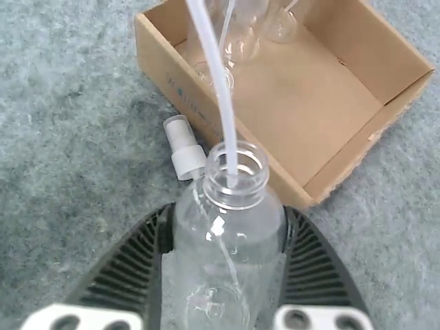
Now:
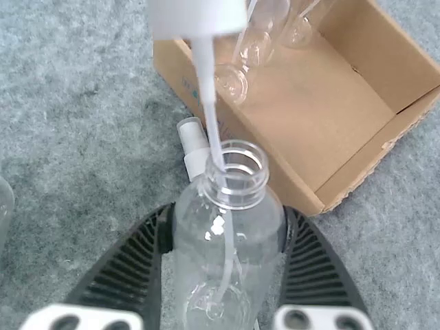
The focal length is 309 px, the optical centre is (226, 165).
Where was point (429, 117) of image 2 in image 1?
[416, 107]
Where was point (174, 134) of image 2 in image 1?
[161, 133]
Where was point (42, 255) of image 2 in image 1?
[31, 258]
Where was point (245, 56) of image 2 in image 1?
[229, 51]
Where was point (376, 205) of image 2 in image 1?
[366, 197]
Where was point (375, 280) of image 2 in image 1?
[368, 271]
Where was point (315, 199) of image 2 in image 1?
[303, 193]
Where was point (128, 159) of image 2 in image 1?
[115, 159]
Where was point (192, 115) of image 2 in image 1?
[179, 113]
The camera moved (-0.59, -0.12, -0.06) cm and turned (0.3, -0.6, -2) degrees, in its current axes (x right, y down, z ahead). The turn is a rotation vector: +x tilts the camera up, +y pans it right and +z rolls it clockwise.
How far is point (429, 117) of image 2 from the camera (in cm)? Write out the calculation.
In image 1: (416, 107)
Lens distortion: small
Corrected for the turn = (416, 107) rotated by (-0.3, 0.6, 2) degrees = (422, 115)
Parallax in x = 422 − 429 = -7 px, too small to triangulate
Depth by eye ≈ 29.4 cm
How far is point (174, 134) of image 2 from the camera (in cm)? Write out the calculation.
In image 1: (161, 133)
Lens distortion: small
Corrected for the turn = (161, 133) rotated by (-0.3, 0.6, 2) degrees = (166, 133)
Parallax in x = 166 − 174 = -8 px, too small to triangulate
Depth by eye ≈ 23.2 cm
